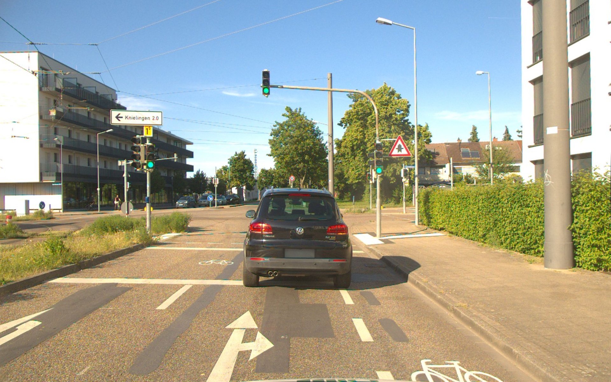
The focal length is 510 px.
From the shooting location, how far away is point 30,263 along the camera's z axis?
413 inches

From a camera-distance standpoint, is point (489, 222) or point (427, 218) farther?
point (427, 218)

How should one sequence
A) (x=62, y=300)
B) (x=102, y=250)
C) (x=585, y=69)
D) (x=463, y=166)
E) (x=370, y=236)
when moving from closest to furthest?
(x=62, y=300) → (x=102, y=250) → (x=585, y=69) → (x=370, y=236) → (x=463, y=166)

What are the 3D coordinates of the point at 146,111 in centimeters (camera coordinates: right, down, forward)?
(-583, -259, 1826)

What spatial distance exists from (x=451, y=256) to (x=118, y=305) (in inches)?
305

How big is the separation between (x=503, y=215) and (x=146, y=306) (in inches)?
368

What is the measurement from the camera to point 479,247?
13.5m

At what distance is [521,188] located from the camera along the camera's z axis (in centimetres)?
1216

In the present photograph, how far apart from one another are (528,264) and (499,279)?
2075mm

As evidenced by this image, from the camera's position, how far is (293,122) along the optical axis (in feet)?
217

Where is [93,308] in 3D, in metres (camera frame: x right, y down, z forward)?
(-2.92, 1.55, 6.91)

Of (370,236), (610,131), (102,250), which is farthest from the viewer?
(370,236)

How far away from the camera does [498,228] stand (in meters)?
13.6

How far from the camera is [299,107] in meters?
67.9

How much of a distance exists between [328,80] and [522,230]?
4048 centimetres

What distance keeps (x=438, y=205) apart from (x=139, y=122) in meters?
11.2

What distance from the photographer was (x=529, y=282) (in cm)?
831

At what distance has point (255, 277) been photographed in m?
8.29

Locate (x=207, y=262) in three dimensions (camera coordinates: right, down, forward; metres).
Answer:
(-2.38, 1.63, 11.79)

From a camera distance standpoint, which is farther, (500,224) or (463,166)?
(463,166)

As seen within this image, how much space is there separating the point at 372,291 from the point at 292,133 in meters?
58.9

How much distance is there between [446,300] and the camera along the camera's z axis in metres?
7.37

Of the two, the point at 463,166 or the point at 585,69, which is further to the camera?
the point at 463,166
